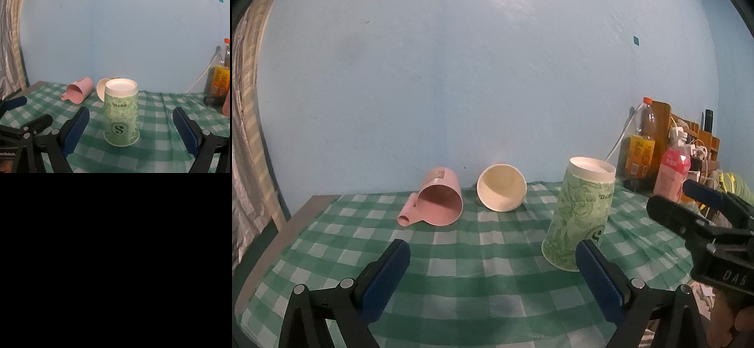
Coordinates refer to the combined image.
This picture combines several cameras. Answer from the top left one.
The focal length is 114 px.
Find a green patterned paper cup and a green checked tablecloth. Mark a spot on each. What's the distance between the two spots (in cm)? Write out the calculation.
Green patterned paper cup: pixel (120, 113), depth ≈ 19.2 cm
Green checked tablecloth: pixel (154, 151), depth ≈ 20.2 cm
Offset in the image plane ≈ 11.7 cm
Depth offset = 20.2 - 19.2 = 1.0 cm
Straight-line distance = √(offset in the image plane² + depth offset²) = √(11.7² + 1.0²) = 11.7 cm
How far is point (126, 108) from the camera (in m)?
0.191
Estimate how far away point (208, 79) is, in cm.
44.4
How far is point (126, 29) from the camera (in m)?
0.403
